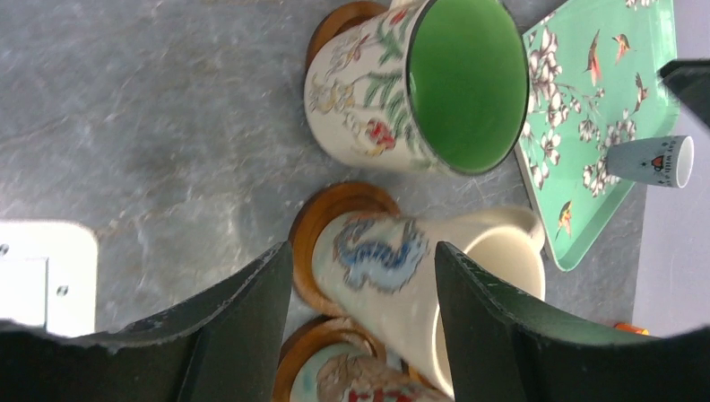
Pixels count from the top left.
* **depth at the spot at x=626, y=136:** 57.8 cm
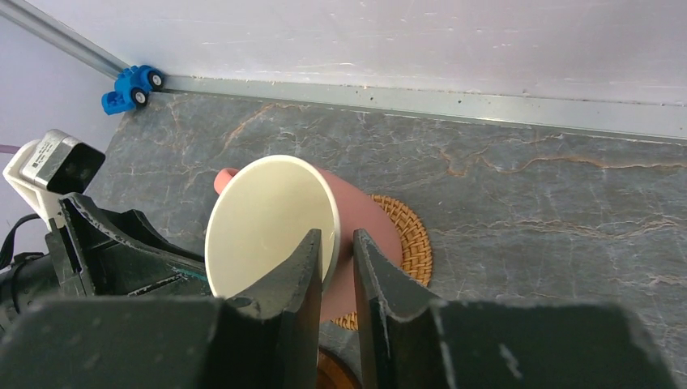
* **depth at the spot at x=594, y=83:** 21.6 cm
